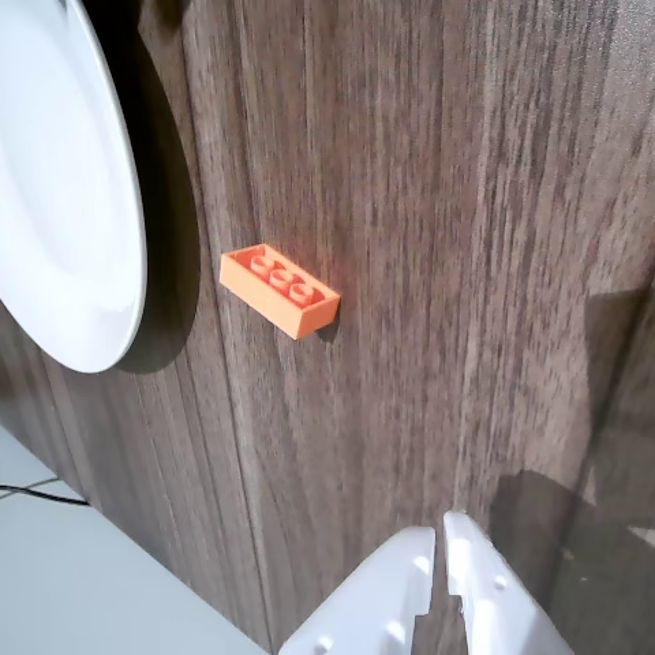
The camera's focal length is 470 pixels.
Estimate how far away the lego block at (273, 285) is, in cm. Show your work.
Physical size ≈ 3.9 cm
Edge pixels: (227, 252), (327, 324)
Size in pixels = √((327 - 227)² + (324 - 252)²) = 123 px
Distance = focal length × physical size / size in pixels = 470 × 3.9 / 123 = 14.9 cm
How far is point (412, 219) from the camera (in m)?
0.125
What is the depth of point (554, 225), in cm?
10.5
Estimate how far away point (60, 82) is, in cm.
18.6
